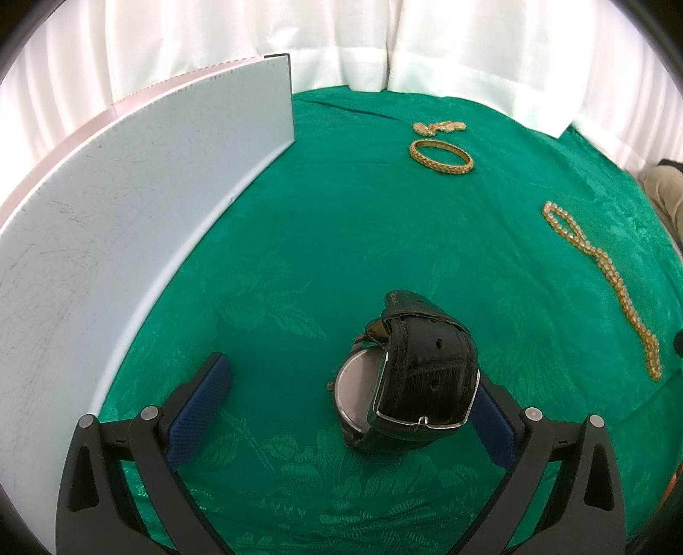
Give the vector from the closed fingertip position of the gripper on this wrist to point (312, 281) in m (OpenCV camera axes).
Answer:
(-0.013, -0.035, 0.005)

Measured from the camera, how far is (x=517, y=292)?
0.128 metres

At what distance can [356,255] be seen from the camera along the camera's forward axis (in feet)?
0.479

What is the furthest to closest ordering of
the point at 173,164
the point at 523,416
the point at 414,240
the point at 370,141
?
the point at 370,141 > the point at 414,240 > the point at 173,164 > the point at 523,416

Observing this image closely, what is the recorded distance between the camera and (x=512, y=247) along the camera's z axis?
0.495ft

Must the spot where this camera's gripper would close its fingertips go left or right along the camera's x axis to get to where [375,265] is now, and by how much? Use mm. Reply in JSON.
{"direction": "right", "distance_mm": 20}

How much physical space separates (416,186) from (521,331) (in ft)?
0.433

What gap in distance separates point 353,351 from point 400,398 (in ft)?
0.138

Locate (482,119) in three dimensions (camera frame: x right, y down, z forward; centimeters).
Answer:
(23.0, -25.9, 31.7)

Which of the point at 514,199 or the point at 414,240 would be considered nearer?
the point at 414,240

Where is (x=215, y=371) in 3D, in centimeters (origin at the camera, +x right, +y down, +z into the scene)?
(-4.8, 3.5, 9.0)

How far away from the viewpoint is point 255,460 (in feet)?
0.267

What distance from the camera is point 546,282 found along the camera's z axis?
13.2 cm

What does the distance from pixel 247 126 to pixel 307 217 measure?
89mm

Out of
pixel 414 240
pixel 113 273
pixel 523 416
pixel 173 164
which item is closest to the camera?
pixel 523 416

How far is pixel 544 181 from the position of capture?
216mm

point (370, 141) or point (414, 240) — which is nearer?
point (414, 240)

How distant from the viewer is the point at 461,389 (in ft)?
0.225

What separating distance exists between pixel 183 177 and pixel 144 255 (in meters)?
0.050

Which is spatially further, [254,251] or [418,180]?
[418,180]

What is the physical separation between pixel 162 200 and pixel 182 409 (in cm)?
10.7

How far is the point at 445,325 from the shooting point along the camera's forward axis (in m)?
0.079

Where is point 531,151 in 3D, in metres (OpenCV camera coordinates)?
(0.268, -0.181, 0.260)

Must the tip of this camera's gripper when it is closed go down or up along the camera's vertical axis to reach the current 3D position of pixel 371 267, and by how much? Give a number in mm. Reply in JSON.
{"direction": "up", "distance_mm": 42}

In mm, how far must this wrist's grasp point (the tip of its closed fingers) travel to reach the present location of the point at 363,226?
77

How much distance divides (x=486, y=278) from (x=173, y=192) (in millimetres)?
185

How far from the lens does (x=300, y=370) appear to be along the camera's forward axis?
0.349 ft
